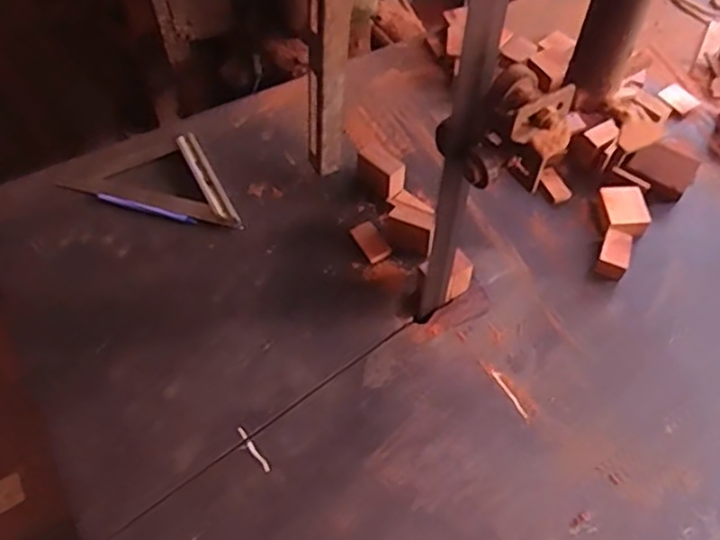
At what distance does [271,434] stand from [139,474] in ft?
0.449

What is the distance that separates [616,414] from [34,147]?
135.7 centimetres

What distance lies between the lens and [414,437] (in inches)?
27.99

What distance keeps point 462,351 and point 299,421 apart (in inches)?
7.96

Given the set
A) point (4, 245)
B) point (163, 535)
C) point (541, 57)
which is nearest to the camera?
point (163, 535)

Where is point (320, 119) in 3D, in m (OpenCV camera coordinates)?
(-0.028, -0.109, 0.481)

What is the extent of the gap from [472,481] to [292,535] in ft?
0.630

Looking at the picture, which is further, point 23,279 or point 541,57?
point 541,57

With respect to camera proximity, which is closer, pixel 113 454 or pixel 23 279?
pixel 113 454

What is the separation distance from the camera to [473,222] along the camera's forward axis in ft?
2.824

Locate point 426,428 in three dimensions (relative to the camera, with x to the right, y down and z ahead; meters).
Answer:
(0.072, 0.173, 0.717)

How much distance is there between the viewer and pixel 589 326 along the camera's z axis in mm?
789

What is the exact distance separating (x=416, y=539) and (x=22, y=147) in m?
1.289

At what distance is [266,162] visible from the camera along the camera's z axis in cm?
92.4

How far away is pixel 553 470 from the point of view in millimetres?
693

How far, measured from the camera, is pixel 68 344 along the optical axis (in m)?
0.775

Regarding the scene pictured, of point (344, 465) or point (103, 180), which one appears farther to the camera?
point (103, 180)

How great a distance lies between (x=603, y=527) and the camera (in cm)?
66.0

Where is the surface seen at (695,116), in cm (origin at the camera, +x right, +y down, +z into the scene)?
(51.8, -23.7, 99.0)

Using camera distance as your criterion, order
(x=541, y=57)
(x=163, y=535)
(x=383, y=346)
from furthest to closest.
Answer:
1. (x=541, y=57)
2. (x=383, y=346)
3. (x=163, y=535)

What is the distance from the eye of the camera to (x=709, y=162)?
931 mm

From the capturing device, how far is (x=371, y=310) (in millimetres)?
800

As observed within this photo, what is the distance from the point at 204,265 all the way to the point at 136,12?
820mm
